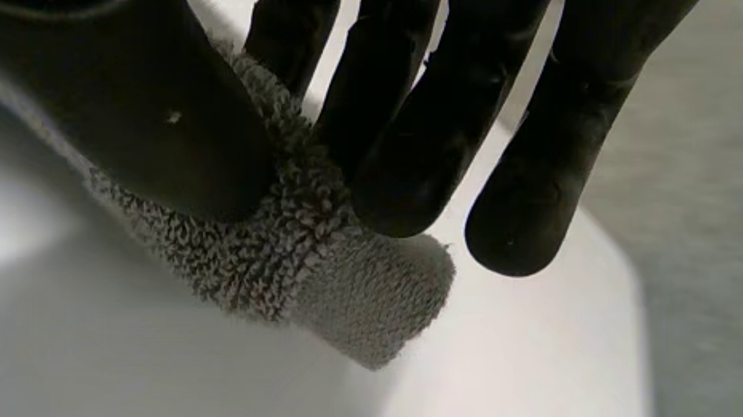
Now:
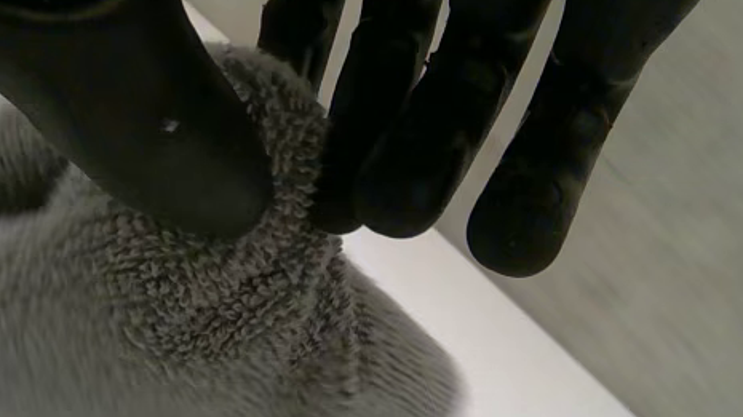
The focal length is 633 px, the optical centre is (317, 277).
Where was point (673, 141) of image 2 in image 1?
out of view
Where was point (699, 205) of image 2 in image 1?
out of view
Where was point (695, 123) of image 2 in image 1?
out of view
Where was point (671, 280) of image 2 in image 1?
out of view
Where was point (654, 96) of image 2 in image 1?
out of view
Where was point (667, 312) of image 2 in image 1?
out of view
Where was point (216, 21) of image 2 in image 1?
out of view
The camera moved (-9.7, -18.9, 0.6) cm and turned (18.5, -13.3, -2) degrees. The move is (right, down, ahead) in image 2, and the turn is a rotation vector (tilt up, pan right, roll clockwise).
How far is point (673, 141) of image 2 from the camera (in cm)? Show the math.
In image 1: out of view, so can't triangulate
Depth ≈ 58.0 cm
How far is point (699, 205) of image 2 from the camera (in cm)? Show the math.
In image 1: out of view, so can't triangulate
Depth ≈ 57.1 cm
